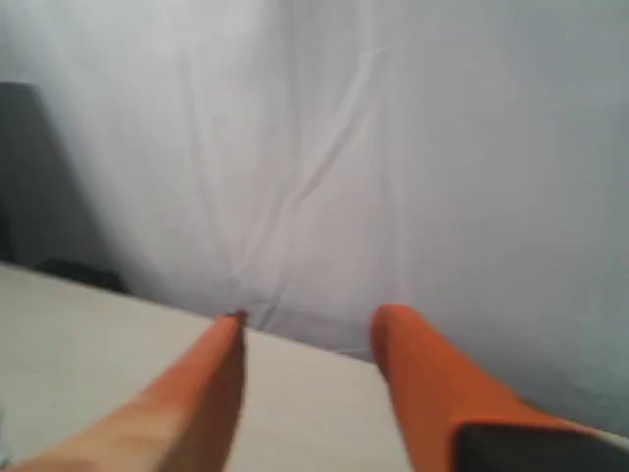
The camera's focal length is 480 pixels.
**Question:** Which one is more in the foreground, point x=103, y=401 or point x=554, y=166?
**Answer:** Point x=554, y=166.

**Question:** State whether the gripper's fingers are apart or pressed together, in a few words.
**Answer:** Apart, with a gap between

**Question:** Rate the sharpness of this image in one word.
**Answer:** Blurry

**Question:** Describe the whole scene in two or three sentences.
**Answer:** Two orange gripper fingers reach up from the bottom of the view over a pale, flat surface. Behind the surface hangs a large whitish-grey sheet of fabric with visible creases, and there is a dark shape at the left edge.

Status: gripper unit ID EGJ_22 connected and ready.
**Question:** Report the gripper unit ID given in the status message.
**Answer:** The gripper unit ID is EGJ_22.

